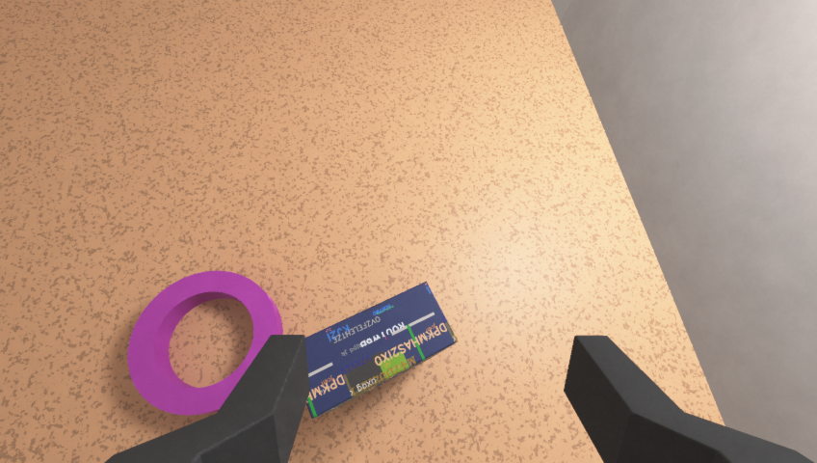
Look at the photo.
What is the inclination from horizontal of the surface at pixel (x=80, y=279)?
0 deg
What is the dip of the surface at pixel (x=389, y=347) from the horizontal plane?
0 deg
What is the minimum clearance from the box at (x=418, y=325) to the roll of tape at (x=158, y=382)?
35 mm
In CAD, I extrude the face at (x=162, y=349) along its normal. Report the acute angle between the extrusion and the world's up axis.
90 deg
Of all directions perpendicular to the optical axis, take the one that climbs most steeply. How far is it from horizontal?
25 deg
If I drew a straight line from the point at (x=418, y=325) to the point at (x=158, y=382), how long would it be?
221 mm
